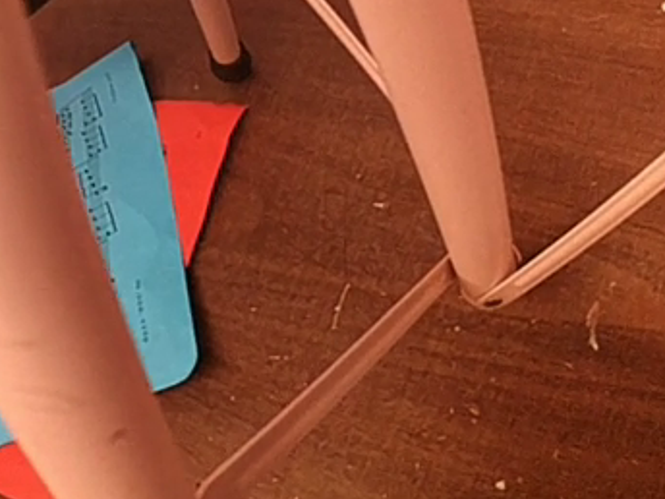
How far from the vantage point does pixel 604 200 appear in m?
0.233

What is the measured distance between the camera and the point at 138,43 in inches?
13.92

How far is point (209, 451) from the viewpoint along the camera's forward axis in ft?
0.782

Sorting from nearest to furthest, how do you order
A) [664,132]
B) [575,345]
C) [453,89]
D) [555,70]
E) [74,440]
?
[74,440] < [453,89] < [575,345] < [664,132] < [555,70]

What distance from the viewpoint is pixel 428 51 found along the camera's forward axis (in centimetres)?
10.4

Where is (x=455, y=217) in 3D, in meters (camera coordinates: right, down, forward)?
(0.028, -0.007, 0.147)

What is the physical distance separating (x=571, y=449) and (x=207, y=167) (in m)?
0.194

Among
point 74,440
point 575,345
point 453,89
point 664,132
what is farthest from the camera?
point 664,132

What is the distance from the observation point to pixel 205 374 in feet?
0.829

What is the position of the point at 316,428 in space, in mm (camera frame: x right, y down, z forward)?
(-5, 64, 230)

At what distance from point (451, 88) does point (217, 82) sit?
229 millimetres

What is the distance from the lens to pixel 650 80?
246 mm

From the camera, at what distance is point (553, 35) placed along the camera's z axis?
0.269m

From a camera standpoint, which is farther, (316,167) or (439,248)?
(316,167)

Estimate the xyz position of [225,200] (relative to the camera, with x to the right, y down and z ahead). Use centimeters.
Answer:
(-4.7, -2.2, 28.6)

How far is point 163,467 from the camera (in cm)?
5.7

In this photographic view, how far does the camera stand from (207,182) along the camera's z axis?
0.951ft

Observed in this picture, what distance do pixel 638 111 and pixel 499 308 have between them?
10.0 cm

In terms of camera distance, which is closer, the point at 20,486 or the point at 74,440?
the point at 74,440

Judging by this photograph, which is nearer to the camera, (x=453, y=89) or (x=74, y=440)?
(x=74, y=440)

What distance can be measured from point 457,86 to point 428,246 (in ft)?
0.458

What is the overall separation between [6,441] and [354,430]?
158 millimetres
